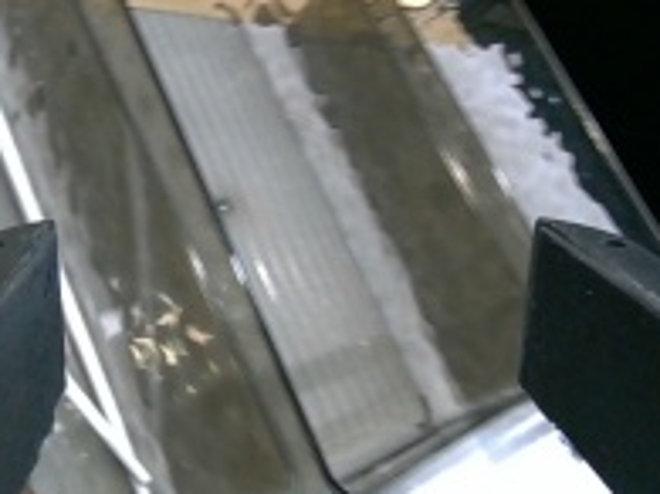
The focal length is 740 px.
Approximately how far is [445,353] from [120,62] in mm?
220

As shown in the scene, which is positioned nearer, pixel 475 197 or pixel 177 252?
pixel 177 252

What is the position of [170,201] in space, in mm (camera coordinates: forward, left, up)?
(226, 50, 14)

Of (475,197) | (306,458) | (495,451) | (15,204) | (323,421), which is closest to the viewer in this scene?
(306,458)

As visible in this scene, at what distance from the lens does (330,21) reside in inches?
15.98

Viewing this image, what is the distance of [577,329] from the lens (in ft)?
0.311

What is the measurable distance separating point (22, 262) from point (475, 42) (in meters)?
0.489

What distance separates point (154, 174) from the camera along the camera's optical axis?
228mm

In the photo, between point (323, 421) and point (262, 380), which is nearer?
point (262, 380)

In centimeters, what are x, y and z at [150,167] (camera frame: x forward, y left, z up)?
(22.9, 5.8, 2.5)

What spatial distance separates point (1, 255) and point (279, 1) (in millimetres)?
362

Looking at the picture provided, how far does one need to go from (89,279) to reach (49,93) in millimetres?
70

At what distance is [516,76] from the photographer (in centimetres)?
51.2

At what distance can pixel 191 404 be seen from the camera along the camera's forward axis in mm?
230

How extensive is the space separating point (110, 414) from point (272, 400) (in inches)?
2.83

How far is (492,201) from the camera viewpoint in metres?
0.364

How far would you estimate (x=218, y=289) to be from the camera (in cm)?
22.0

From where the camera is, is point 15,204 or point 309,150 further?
point 309,150

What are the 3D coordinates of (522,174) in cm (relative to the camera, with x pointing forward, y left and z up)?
(51.7, -12.9, 5.0)

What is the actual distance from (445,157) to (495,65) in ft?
0.599

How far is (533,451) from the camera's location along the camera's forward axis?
416mm

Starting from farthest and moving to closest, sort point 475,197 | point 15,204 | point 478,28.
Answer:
point 478,28
point 475,197
point 15,204

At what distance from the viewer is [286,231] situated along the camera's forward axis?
363 mm
